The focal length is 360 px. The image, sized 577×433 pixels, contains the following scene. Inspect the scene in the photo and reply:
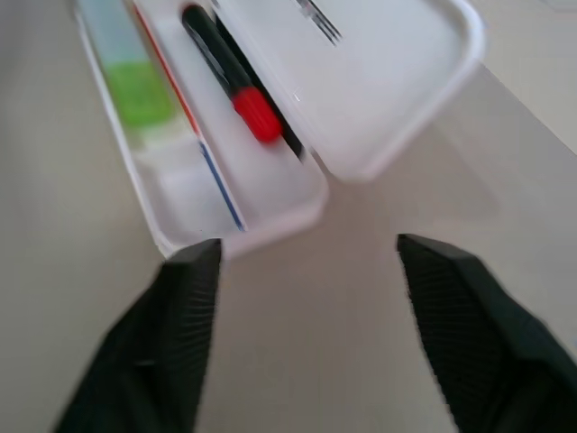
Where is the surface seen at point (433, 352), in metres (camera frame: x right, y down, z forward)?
(0.034, 0.031, 0.080)

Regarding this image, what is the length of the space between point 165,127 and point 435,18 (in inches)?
5.58

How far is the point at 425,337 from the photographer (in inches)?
3.31

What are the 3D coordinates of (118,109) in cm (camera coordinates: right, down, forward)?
(-8.4, -5.4, 18.0)

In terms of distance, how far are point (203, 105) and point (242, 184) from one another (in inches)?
2.43

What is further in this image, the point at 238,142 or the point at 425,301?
the point at 238,142

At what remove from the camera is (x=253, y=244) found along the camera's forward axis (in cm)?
17.1

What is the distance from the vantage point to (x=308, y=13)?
0.175 meters

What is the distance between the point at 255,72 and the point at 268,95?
1.6 cm

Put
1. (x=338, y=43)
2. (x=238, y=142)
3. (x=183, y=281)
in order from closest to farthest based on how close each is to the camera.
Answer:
(x=183, y=281) < (x=338, y=43) < (x=238, y=142)

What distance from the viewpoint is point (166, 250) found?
16.1 cm

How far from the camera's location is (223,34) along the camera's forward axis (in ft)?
0.727

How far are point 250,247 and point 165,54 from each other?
0.146 m

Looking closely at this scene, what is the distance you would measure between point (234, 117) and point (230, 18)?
0.210ft

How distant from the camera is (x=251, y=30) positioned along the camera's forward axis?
0.211 metres

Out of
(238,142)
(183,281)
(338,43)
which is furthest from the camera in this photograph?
(238,142)

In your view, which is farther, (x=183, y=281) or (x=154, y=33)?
(x=154, y=33)

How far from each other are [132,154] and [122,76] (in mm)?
40

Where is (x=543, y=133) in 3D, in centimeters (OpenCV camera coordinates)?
(16.2, -5.0, 21.8)

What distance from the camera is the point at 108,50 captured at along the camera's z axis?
0.617ft

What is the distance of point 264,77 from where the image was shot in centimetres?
20.0

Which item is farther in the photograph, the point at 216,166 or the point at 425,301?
the point at 216,166

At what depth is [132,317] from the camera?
0.066 meters
